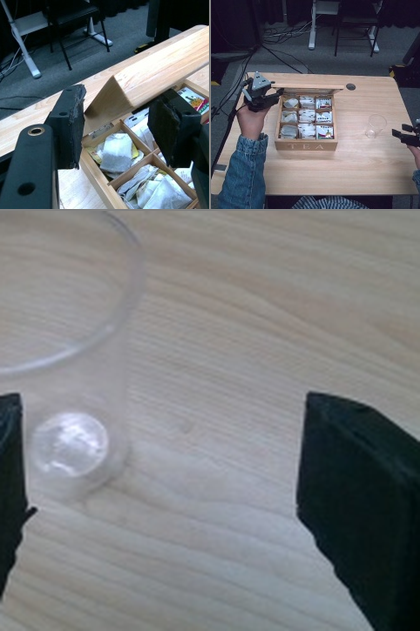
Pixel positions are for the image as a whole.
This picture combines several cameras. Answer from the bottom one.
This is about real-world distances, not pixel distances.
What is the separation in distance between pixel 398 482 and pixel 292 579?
13.0 centimetres

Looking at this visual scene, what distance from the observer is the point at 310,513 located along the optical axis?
0.104 metres

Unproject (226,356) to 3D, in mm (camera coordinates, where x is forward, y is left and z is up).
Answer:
(249, -6, 29)

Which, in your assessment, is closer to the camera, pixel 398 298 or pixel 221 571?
pixel 221 571

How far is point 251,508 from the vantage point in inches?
8.33

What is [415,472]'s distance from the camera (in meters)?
0.078

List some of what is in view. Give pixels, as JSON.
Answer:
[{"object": "empty clear cup", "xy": [23, 328]}]

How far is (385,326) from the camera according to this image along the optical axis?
263 mm

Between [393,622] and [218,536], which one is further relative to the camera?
[218,536]

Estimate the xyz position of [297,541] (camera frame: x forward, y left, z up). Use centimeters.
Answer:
(20.6, -3.0, -4.3)

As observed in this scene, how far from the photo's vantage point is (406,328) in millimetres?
263

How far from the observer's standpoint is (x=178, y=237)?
29.2 cm

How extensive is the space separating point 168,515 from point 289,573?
4.7 centimetres

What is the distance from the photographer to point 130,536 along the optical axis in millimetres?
203

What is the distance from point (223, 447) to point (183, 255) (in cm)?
11.5

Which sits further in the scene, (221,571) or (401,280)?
(401,280)

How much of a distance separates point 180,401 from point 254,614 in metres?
0.089

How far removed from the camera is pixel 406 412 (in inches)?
9.37
